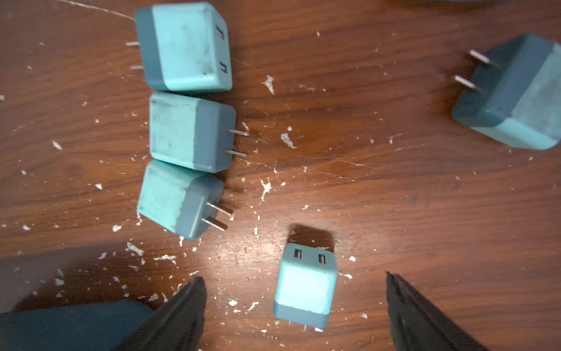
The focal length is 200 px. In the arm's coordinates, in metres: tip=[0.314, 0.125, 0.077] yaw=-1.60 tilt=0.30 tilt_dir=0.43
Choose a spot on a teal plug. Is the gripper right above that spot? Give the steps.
Teal plug: pixel (308, 265)
Going straight down, the gripper lands at: (298, 227)
Error right in the picture ≈ 0.009 m
Error up in the picture ≈ -0.015 m
Picture right, in the arm's axes = (cos(yaw), sin(yaw)) = (cos(-1.60), sin(-1.60)) = (-0.029, -1.000)
Picture up, in the arm's axes = (-sin(yaw), cos(yaw)) = (1.000, -0.029)
Move = error right * picture right + error up * picture up = 0.009 * (-0.029, -1.000) + (-0.015) * (1.000, -0.029) = (-0.015, -0.009) m
Target = tip + move = (0.314, 0.125) + (-0.015, -0.009) = (0.299, 0.116) m
Length of the move = sqrt((-0.015)^2 + (-0.009)^2) = 0.017 m
Lined up (within 0.02 m)? 0.017 < 0.02, so yes
